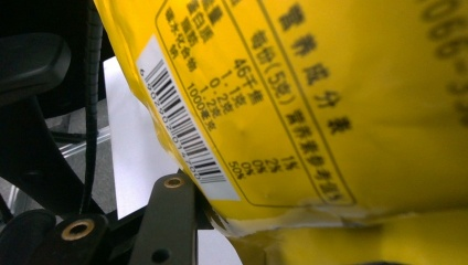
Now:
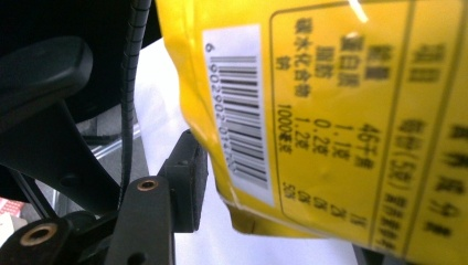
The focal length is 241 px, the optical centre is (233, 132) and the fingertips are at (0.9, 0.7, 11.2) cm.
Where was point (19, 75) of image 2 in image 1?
out of view
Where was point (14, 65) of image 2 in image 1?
out of view
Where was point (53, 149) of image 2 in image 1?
[17, 144]
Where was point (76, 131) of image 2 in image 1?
[44, 127]
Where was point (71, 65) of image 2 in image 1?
[46, 63]
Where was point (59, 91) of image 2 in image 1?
[31, 87]
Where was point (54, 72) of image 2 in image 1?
[28, 68]
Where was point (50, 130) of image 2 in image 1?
[15, 125]
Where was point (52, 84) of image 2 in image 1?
[24, 80]
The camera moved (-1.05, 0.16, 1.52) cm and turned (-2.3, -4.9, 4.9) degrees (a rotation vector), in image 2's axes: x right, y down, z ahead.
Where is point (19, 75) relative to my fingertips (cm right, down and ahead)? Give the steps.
In image 1: out of view, so can't triangulate
Depth ≈ 20.1 cm
Right of the camera ≈ -18.1 cm
Down from the camera ≈ -4.8 cm
From the fingertips = (right, down, depth) - fingertips = (-18.1, -4.8, 20.1) - (0.9, 0.7, 11.2) = (-19.0, -5.5, 8.9) cm
Would closing now pinch that exact spot? no
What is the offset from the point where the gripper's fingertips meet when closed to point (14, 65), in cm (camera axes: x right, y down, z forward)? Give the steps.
In image 1: out of view, so can't triangulate
Depth ≈ 21.2 cm
Right of the camera = (x - centre x) × depth / focal length = (14 - 233) × 21.2 / 241 = -19.3 cm
Down from the camera = (y - centre y) × depth / focal length = (65 - 132) × 21.2 / 241 = -5.9 cm
From the fingertips = (right, down, depth) - fingertips = (-19.3, -5.9, 21.2) - (0.9, 0.7, 11.2) = (-20.2, -6.6, 10.0) cm
Would closing now pinch that exact spot? no
